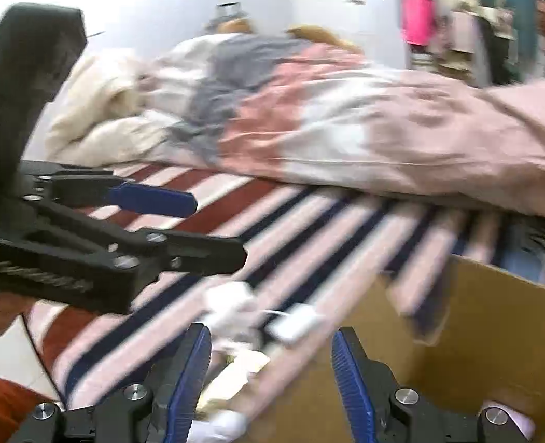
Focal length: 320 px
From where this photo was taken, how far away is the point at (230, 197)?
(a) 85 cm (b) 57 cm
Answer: (b)
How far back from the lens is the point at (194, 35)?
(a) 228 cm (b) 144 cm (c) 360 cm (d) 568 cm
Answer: (a)
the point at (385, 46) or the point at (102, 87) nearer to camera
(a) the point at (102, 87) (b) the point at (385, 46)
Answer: (a)
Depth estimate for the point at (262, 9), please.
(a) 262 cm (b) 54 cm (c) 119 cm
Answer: (a)
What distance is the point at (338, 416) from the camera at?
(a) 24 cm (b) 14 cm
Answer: (b)
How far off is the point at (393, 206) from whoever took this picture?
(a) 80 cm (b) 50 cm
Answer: (b)
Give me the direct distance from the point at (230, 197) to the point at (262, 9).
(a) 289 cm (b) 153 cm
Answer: (a)
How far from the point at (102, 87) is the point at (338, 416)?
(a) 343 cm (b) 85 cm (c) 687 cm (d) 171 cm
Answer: (b)
